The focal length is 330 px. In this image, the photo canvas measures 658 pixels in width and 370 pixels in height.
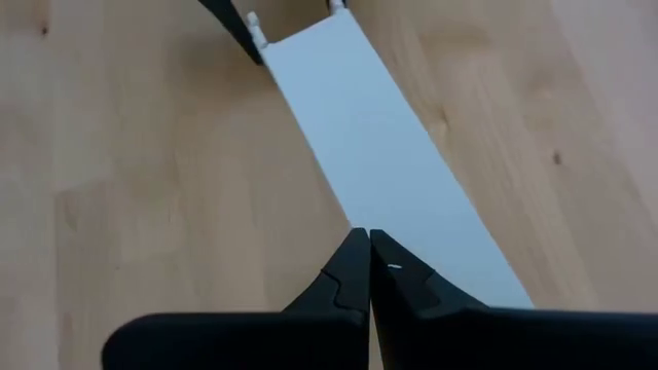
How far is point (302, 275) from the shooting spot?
195 millimetres

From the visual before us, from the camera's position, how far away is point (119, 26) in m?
0.25

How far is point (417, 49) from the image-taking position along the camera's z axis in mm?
222

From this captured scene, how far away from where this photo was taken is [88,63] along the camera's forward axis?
247 millimetres

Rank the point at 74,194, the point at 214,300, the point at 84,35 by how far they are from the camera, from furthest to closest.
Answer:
the point at 84,35 > the point at 74,194 > the point at 214,300

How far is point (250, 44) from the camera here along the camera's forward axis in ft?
0.71

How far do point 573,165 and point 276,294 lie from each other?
0.19 meters

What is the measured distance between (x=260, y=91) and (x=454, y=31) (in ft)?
0.45

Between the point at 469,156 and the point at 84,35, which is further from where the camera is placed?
the point at 84,35

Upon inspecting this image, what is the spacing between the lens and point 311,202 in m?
0.20

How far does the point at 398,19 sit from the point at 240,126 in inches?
5.16

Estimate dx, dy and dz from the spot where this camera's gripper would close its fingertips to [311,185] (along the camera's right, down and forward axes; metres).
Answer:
(-0.023, -0.019, 0.099)

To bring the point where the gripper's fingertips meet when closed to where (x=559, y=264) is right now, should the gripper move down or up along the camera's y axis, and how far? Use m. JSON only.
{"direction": "down", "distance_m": 0.024}

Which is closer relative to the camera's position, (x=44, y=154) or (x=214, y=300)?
(x=214, y=300)

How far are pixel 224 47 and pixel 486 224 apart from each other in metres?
0.21

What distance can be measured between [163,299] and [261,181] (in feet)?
0.30

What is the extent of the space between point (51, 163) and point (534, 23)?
34.0cm

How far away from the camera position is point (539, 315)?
0.04 meters

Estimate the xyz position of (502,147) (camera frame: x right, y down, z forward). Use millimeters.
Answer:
(102, -24, 200)

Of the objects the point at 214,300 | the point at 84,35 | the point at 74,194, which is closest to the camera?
the point at 214,300

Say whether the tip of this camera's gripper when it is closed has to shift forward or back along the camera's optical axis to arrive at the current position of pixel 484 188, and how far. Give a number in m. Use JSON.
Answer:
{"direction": "forward", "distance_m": 0.086}

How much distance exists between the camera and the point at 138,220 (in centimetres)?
21.5

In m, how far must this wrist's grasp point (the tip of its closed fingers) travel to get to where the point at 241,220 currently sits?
0.12

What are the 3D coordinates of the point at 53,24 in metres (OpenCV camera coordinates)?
(-0.217, -0.127, 0.259)

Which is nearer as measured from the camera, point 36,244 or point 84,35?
point 36,244

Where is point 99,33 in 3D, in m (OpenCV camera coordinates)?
(-0.178, -0.117, 0.253)

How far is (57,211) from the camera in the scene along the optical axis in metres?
0.22
